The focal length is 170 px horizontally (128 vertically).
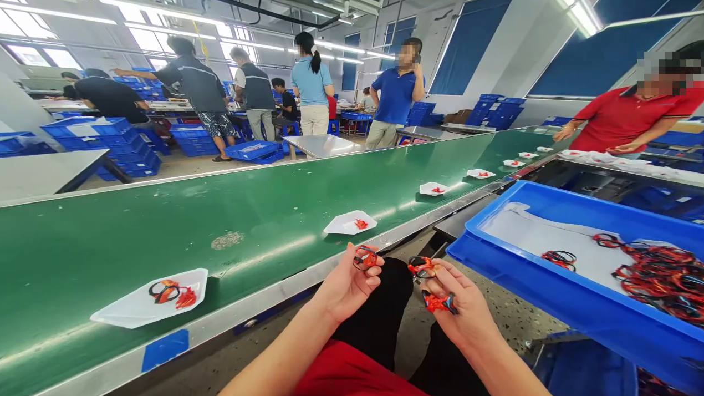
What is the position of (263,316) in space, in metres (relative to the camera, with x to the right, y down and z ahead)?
(-0.145, 0.256, 0.271)

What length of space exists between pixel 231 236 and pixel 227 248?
0.042 m

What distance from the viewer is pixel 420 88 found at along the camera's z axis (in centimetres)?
166.0

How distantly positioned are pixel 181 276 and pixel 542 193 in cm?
93.7

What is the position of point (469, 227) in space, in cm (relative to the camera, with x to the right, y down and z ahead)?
(21.7, 7.3, 33.5)

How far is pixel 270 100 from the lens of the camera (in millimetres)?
2667

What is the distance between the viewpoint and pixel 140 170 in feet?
6.892

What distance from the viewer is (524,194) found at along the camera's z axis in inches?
23.44

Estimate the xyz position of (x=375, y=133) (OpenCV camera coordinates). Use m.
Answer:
(0.280, -1.027, 2.133)

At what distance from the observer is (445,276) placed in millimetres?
252

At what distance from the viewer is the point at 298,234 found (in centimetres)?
41.5

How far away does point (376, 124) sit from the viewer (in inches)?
80.69

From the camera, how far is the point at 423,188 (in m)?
0.646

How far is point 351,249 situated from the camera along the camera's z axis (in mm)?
267
